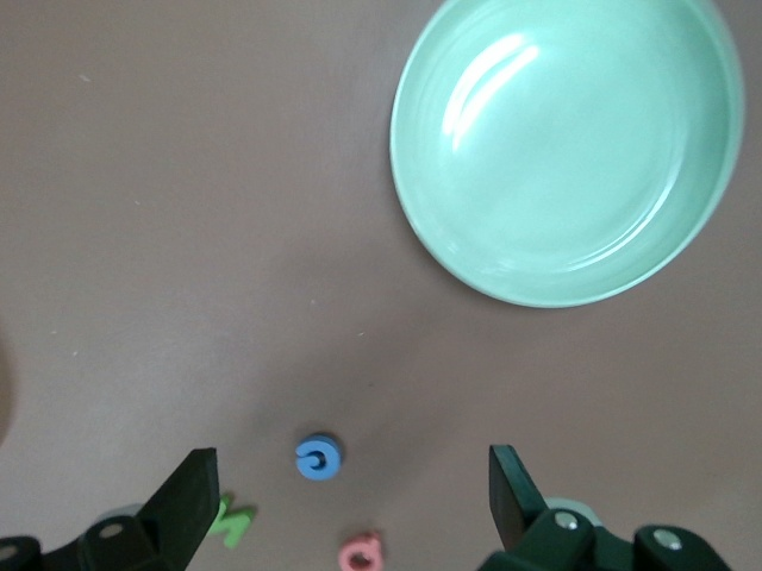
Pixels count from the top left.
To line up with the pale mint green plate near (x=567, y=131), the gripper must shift right.
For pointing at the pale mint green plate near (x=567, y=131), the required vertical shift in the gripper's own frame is up.
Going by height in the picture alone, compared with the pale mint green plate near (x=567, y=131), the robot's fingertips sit lower.
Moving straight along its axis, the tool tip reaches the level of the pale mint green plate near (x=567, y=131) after 13.3 centimetres.
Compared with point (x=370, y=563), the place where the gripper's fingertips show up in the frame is higher.
